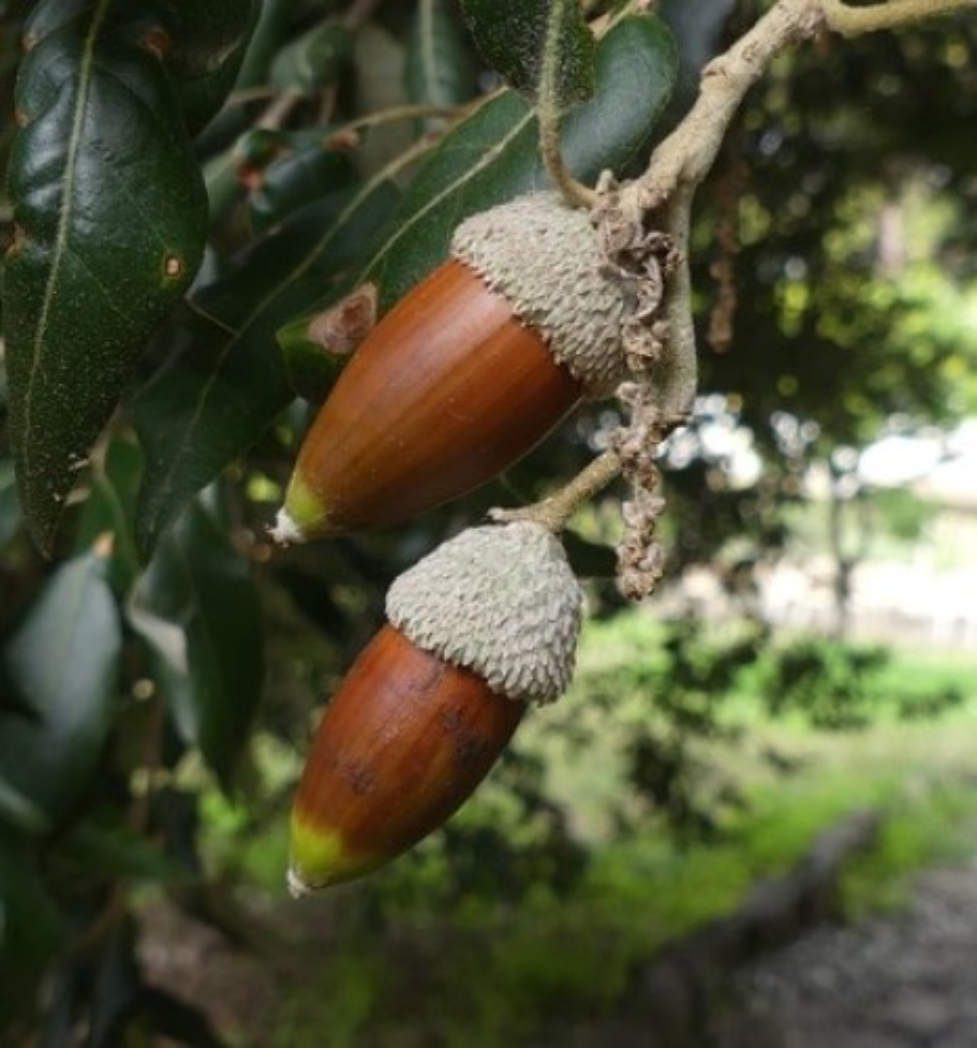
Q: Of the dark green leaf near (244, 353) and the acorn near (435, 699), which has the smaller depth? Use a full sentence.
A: Between the dark green leaf near (244, 353) and the acorn near (435, 699), the one closer to the camera is the acorn.
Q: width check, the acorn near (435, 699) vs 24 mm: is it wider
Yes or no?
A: No
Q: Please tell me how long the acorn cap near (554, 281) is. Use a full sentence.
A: The real-world length of the acorn cap near (554, 281) comes to approximately 16 mm.
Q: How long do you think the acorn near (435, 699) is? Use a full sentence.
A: Based on the photo, the length of the acorn near (435, 699) is estimated at 33 mm.
